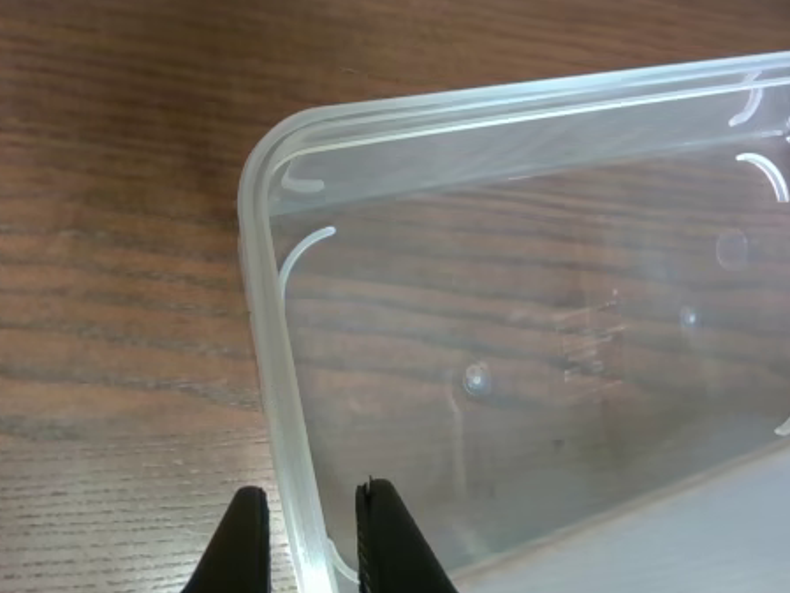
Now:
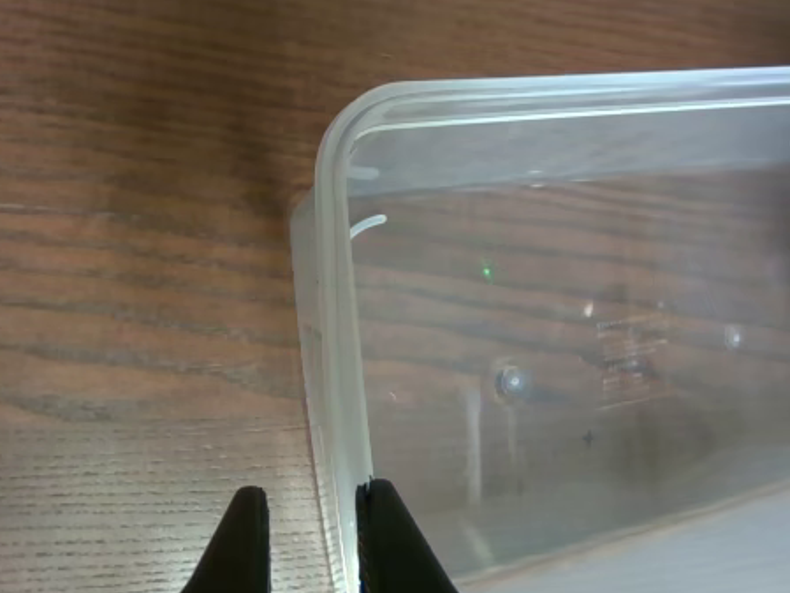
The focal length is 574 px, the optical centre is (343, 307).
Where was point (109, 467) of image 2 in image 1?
[78, 486]
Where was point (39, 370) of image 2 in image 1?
[4, 390]
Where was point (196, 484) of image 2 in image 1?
[166, 501]
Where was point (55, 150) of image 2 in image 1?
[17, 169]
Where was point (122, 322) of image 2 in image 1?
[88, 340]
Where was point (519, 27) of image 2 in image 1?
[481, 41]
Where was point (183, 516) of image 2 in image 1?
[154, 533]
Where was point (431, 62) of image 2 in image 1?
[395, 76]
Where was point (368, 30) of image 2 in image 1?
[331, 46]
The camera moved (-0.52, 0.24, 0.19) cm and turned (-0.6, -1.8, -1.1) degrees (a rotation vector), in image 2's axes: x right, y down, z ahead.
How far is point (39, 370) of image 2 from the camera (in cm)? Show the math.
Match in image 1: (4, 390)
Lens distortion: small
Corrected for the turn = (4, 390) rotated by (0.6, 1.8, 1.1) degrees = (27, 376)
Shift in x = 27 - 39 = -12 px
Pixels from centre = 27 - 343 = -316 px
Depth = (focal length · move right - pixels from centre · move ahead) / shift = (574 · (-0.52) - (-316) · 0.19) / (-12) = (-298.48 - (-60.04)) / (-12) = -238.44 / (-12) = 19.9 cm
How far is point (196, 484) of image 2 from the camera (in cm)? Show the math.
Match in image 1: (166, 501)
Lens distortion: small
Corrected for the turn = (166, 501) rotated by (0.6, 1.8, 1.1) degrees = (183, 489)
Shift in x = 183 - 196 = -13 px
Pixels from centre = 183 - 343 = -160 px
Depth = (focal length · move right - pixels from centre · move ahead) / shift = (574 · (-0.52) - (-160) · 0.19) / (-13) = (-298.48 - (-30.4)) / (-13) = -268.08 / (-13) = 20.6 cm
